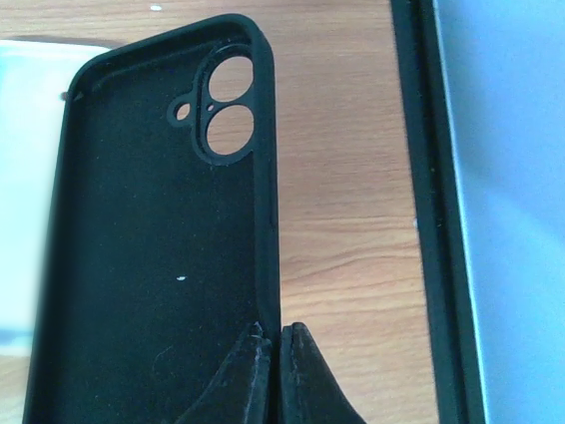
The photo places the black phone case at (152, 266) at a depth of 10.9 centimeters.
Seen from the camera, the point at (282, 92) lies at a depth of 21.1 centimeters.
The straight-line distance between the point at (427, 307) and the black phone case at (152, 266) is 15.3 centimeters.
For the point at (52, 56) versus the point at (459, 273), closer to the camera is the point at (52, 56).
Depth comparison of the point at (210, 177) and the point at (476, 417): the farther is the point at (476, 417).
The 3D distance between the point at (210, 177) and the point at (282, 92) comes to 11.7 centimeters.
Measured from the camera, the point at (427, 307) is 20.7 centimeters away.
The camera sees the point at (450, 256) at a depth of 23.5 centimeters.
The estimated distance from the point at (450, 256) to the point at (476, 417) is 8.8 centimeters.
